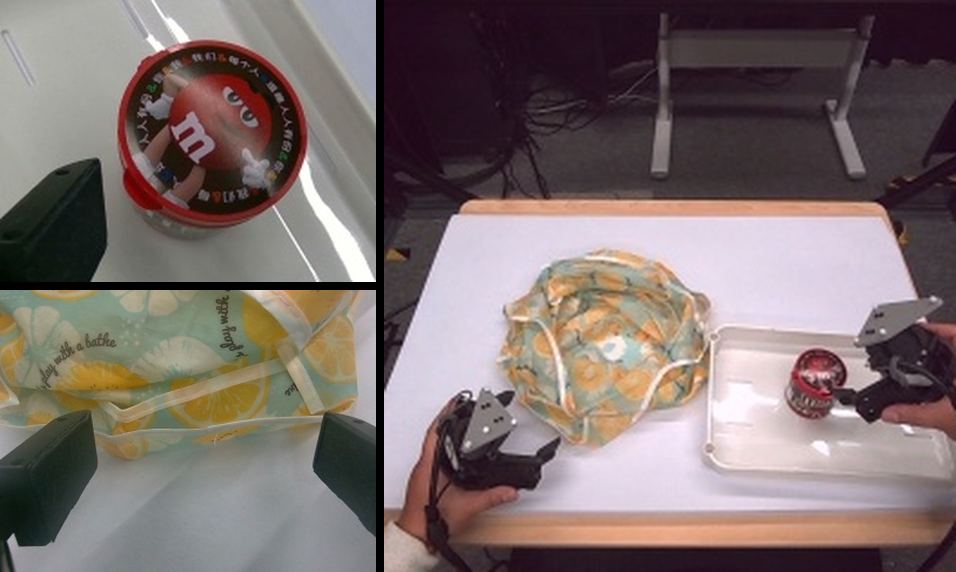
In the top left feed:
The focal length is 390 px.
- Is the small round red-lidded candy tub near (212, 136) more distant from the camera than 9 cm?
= yep
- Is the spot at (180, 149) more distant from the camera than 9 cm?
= yep
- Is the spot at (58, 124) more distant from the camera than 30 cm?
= nope
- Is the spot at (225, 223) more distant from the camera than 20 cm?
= nope
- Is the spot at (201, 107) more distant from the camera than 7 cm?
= yep
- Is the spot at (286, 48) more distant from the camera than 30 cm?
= nope
